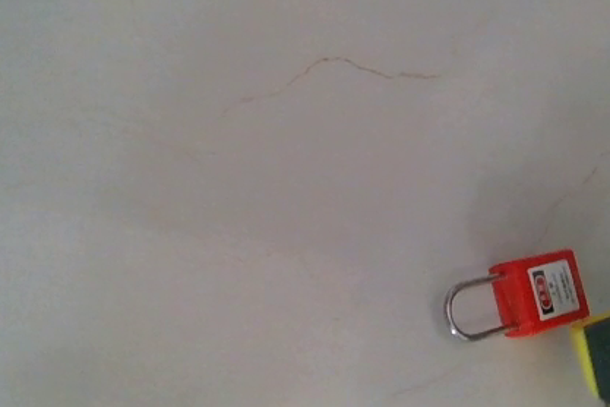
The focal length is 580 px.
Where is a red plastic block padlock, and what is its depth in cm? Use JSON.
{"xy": [539, 290], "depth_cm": 29.4}
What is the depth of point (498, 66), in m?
0.341
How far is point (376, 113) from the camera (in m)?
0.295
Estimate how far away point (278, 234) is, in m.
0.257
